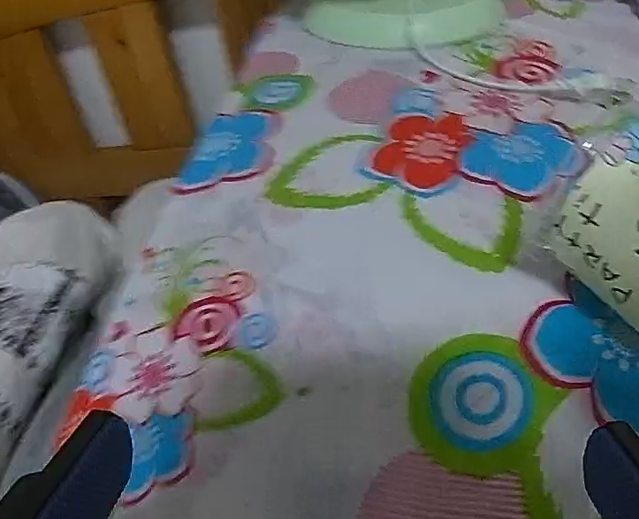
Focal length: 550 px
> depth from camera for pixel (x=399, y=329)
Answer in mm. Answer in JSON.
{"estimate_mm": 207}
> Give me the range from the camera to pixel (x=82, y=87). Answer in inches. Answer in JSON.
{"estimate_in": 24.9}
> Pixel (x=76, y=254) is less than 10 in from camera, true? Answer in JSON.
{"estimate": false}
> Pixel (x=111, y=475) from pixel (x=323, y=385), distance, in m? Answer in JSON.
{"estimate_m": 0.104}
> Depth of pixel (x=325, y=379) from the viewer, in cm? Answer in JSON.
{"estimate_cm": 19.6}
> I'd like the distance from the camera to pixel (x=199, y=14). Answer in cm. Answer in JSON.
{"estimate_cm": 54.3}
